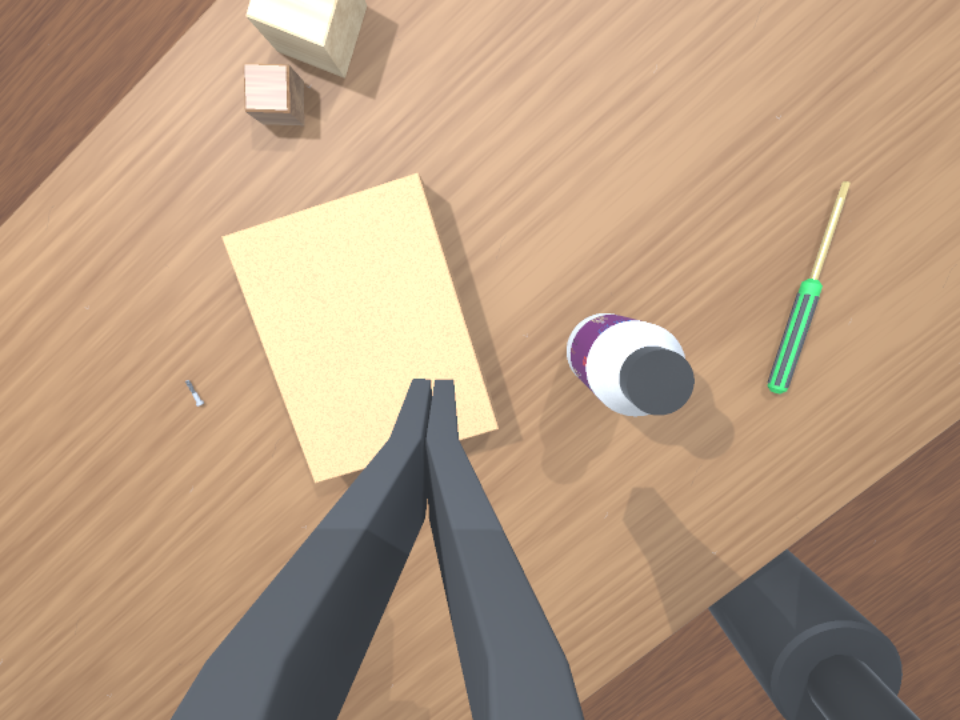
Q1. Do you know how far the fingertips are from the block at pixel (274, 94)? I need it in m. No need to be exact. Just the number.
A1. 0.24

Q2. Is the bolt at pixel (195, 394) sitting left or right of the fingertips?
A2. left

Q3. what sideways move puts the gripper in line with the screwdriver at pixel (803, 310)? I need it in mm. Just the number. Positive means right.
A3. 216

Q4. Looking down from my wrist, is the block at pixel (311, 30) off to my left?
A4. Yes.

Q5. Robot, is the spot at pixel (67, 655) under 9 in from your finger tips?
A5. No.

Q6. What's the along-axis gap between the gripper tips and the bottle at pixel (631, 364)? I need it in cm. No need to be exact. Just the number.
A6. 8

